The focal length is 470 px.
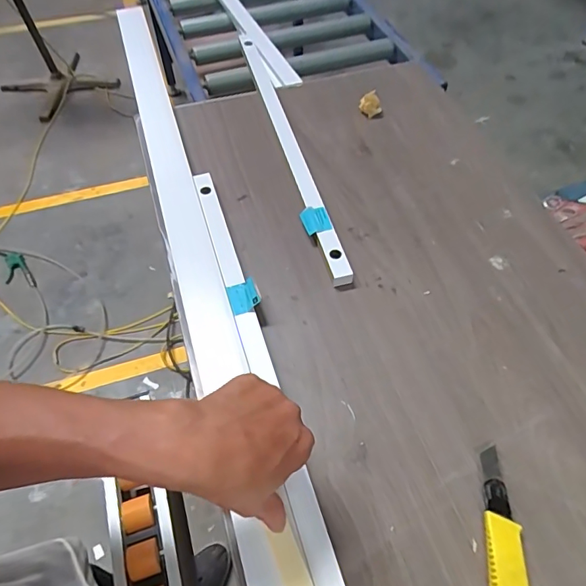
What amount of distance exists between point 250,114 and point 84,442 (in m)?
0.584

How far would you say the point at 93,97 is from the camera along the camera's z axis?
7.558 ft

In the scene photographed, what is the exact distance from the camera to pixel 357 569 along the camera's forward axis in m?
0.388

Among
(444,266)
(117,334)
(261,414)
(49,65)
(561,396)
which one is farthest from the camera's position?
(49,65)

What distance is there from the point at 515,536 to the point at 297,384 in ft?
0.747

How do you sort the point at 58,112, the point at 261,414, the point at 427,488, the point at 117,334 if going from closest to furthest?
1. the point at 261,414
2. the point at 427,488
3. the point at 117,334
4. the point at 58,112

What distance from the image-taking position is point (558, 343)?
513 mm

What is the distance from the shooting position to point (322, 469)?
431 mm

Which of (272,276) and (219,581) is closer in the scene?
(272,276)

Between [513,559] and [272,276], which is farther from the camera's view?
[272,276]

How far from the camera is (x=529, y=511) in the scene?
0.413m

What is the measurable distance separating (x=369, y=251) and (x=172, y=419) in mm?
365

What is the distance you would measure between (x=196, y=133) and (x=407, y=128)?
329mm

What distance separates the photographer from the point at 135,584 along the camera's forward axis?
0.398 m

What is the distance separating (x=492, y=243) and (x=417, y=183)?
13.9 centimetres

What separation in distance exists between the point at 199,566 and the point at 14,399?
3.391ft

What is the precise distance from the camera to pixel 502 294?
55.2cm

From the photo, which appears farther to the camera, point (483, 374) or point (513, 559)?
point (483, 374)

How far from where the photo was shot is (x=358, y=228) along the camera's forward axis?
1.986ft

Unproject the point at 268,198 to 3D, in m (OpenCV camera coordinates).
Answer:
(-0.032, -0.128, 0.635)

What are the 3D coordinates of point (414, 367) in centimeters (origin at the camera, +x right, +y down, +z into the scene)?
(12.8, 7.8, 49.6)

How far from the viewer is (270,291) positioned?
1.811ft

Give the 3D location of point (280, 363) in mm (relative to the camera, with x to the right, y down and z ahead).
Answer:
(-13, 74, 494)
